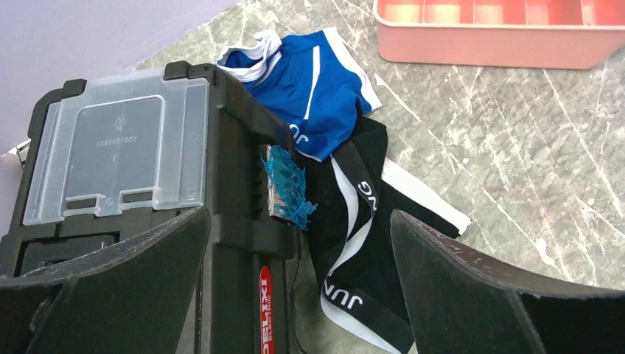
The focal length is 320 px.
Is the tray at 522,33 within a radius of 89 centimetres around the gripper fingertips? yes
